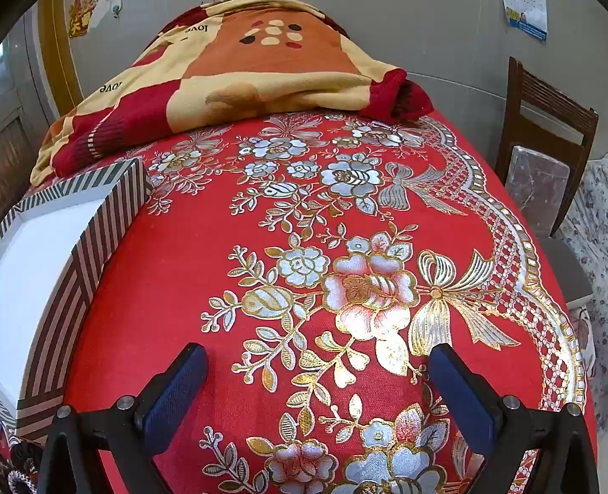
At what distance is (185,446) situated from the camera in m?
0.08

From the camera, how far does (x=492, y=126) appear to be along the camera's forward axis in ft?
1.94

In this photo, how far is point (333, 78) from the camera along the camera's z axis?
0.904 feet

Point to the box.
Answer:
(55, 247)

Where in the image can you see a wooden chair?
[548, 141]

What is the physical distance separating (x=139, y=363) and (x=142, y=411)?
0.210ft

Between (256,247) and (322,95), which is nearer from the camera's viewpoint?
(256,247)

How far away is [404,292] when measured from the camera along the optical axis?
12.9 cm

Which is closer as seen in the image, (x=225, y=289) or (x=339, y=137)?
(x=225, y=289)

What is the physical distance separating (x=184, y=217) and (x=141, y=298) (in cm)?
6.9

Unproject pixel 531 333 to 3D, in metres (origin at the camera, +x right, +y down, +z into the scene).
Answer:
(0.134, 0.047, 0.103)

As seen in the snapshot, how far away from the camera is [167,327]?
12.1 centimetres

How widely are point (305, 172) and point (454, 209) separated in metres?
0.12

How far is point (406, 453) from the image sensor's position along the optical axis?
0.250 feet

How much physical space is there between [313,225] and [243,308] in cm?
6.8

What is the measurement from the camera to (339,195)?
184 mm

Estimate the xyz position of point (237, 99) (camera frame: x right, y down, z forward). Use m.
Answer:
(-0.079, -0.175, 0.265)

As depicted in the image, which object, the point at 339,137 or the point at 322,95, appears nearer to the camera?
the point at 339,137

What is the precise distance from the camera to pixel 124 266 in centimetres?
15.1
